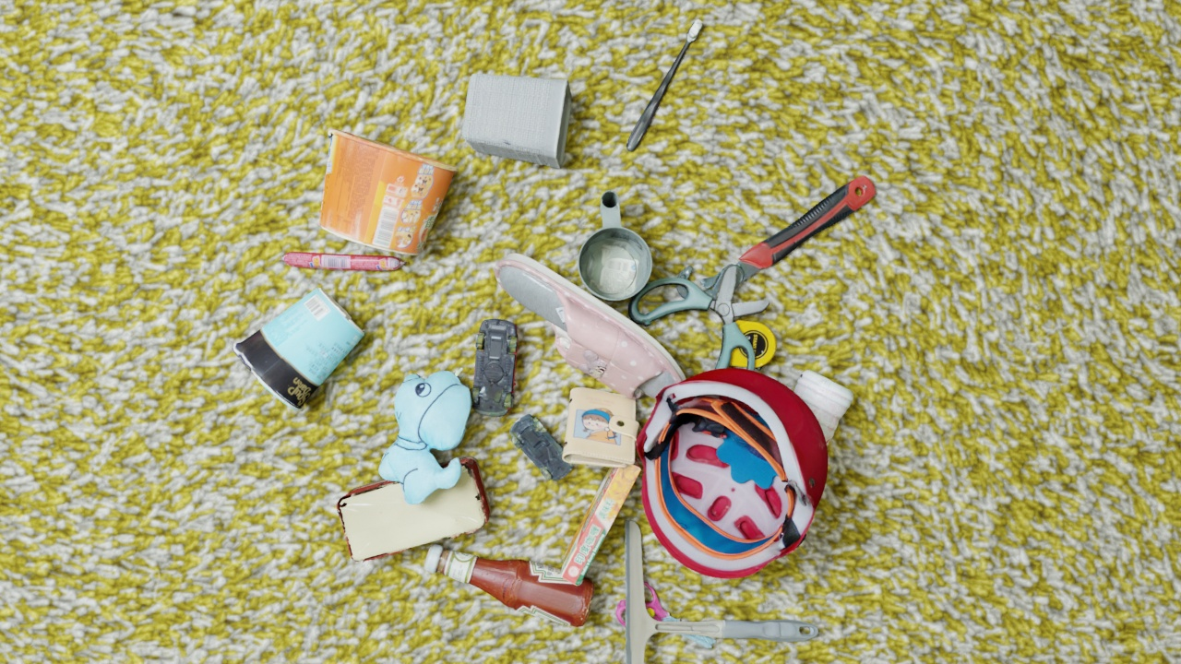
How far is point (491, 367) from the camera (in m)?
1.004
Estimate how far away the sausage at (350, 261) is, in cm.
103.5
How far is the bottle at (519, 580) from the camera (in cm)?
102.6
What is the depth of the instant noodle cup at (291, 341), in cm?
100.1
